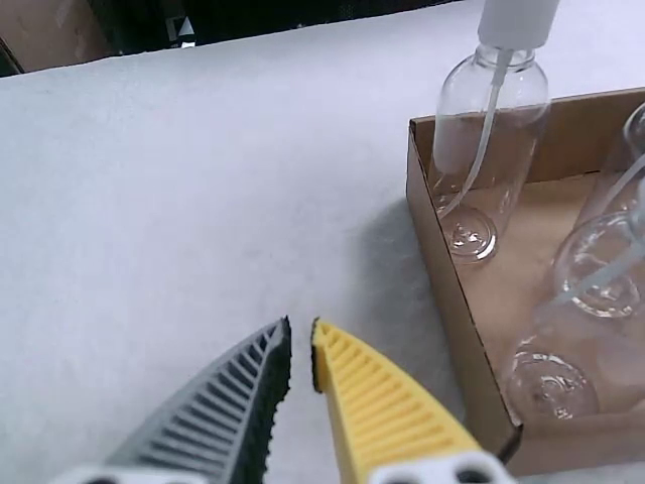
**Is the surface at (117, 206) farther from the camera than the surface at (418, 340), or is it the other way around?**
The surface at (117, 206)

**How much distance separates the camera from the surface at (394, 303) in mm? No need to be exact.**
About 218 mm

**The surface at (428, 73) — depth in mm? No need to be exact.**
About 327 mm

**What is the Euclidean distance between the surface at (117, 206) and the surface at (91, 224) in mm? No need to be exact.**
About 19 mm

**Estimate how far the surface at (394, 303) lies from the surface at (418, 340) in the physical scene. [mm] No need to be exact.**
About 22 mm

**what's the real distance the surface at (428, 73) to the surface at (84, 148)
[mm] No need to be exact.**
About 251 mm

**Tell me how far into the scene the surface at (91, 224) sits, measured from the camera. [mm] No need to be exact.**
About 276 mm

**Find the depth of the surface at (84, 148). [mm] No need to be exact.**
About 325 mm

